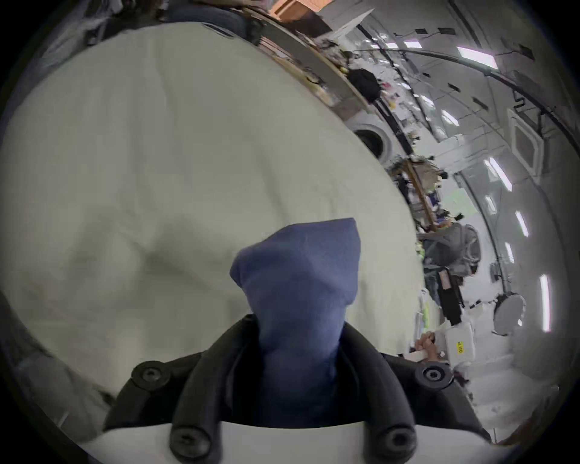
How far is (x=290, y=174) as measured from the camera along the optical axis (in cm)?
32.1

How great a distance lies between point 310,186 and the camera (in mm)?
343

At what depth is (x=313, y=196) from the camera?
1.112 feet

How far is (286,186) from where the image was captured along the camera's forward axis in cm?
30.3

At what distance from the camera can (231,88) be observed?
11.86 inches

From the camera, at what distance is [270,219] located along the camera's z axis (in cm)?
26.0

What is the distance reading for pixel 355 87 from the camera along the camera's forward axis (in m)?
0.757

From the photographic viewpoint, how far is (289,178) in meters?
0.314
